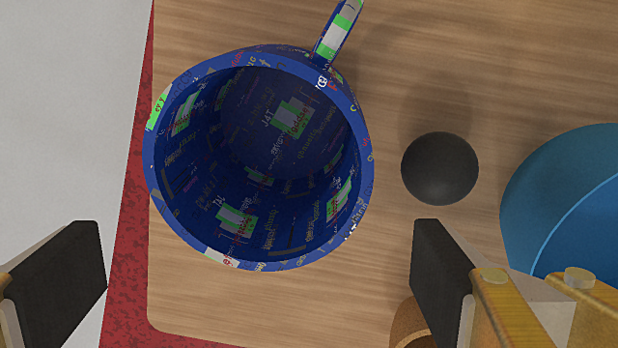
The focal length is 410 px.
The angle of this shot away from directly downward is 22°.
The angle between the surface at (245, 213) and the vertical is 2°.
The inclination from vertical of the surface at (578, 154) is 11°.
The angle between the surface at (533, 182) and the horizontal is 78°.
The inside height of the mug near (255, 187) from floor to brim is 8.7 cm.
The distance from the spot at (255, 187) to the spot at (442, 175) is 10.9 cm.
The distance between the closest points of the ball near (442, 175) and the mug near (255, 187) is 2.7 cm.
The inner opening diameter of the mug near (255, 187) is 8.7 cm.
